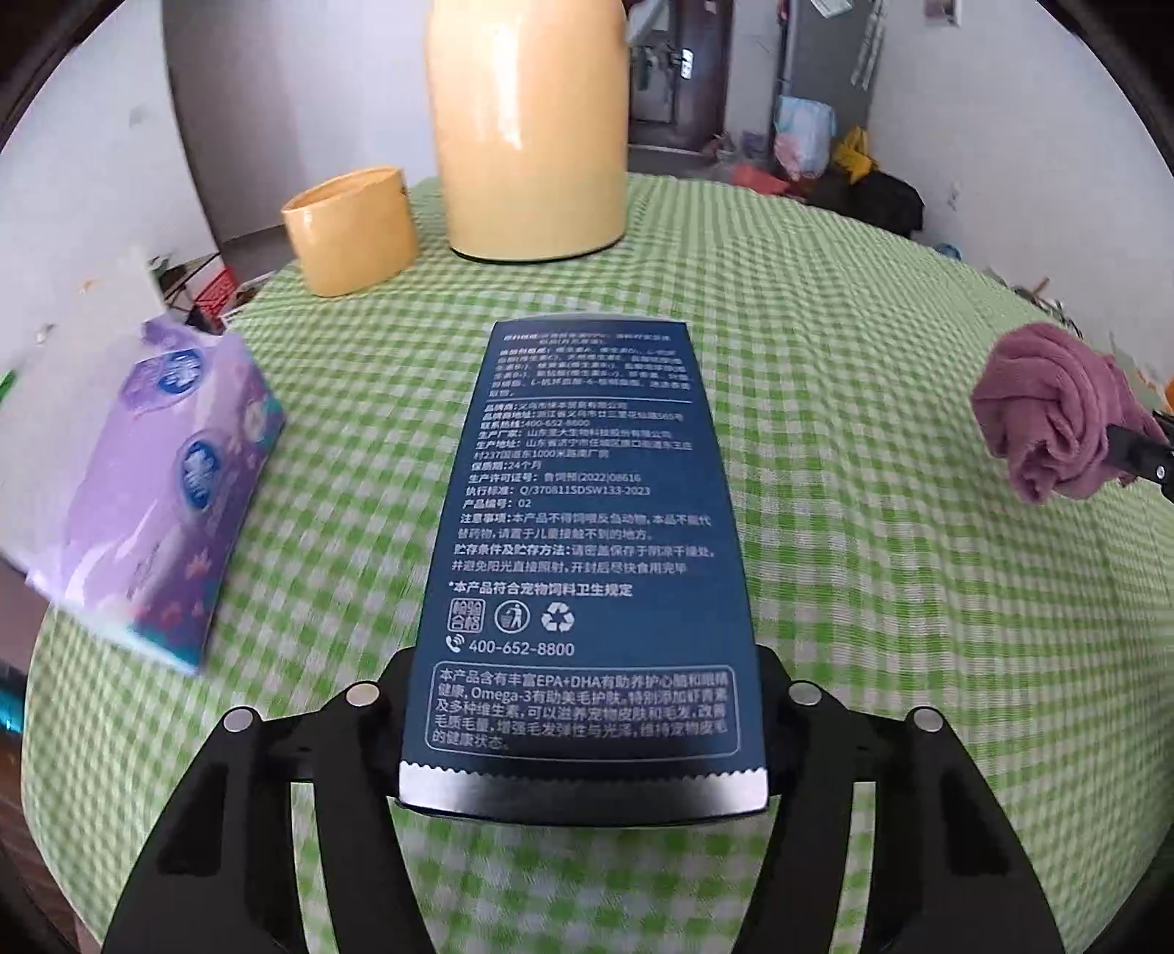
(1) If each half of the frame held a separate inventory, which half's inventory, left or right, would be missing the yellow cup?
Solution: Right.
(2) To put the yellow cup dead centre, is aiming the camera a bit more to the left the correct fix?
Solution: Yes.
